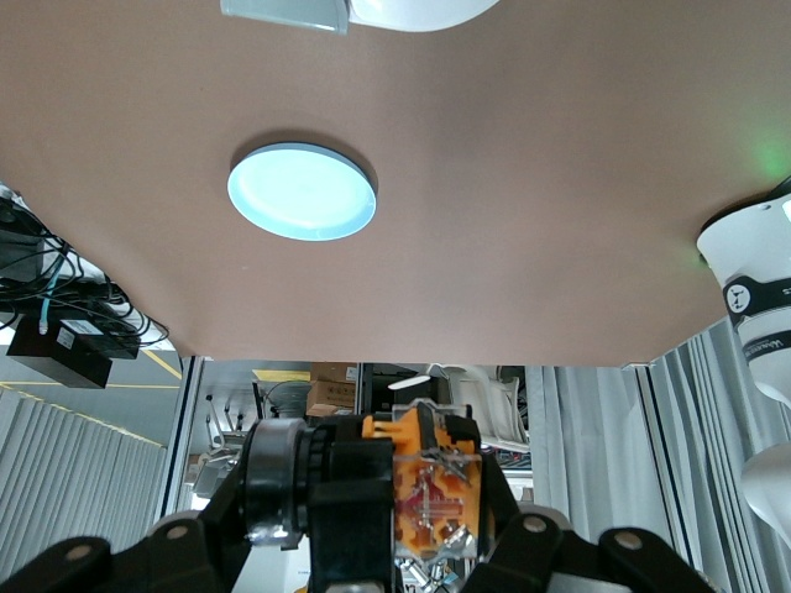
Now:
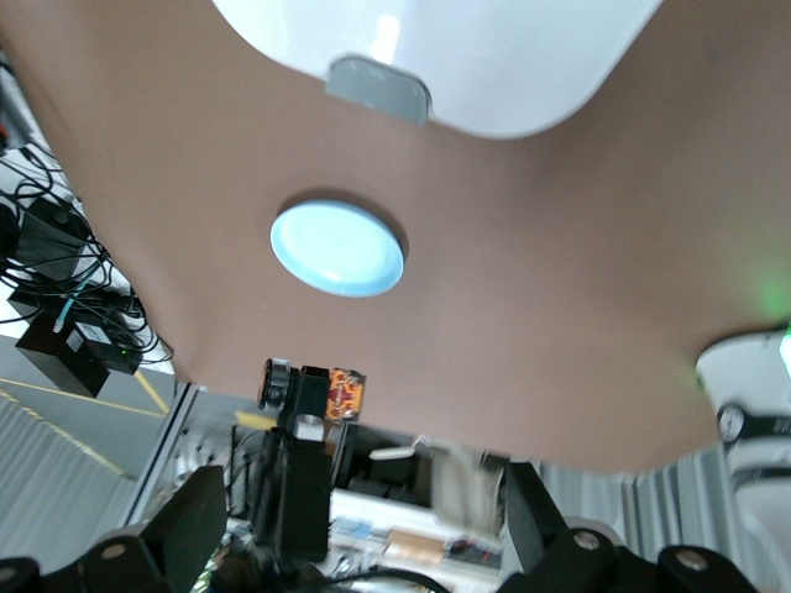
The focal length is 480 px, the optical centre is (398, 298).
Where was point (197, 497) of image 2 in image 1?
on the gripper
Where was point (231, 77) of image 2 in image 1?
[132, 19]
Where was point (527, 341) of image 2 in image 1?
[519, 252]
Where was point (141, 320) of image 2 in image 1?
[126, 305]
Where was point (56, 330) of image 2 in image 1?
[42, 332]
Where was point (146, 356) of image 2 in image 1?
[143, 338]
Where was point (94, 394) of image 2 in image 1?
[102, 385]
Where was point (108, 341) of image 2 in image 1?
[99, 332]
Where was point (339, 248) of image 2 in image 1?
[304, 193]
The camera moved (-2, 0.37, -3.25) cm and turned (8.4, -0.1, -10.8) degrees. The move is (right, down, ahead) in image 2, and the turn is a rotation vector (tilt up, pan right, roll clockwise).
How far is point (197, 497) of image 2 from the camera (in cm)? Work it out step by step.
Same point in image 1: it moves with the camera, so can't triangulate
Estimated depth ≈ 12.8 cm
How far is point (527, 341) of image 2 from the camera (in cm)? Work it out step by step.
Same point in image 1: (519, 252)
Lens distortion: small
With the camera's turn undone = (519, 252) rotated by (-8.4, 0.1, 10.8) degrees = (520, 346)
Disparity in x = 520 - 527 = -7 px, too small to triangulate
Estimated depth ≈ 79.3 cm
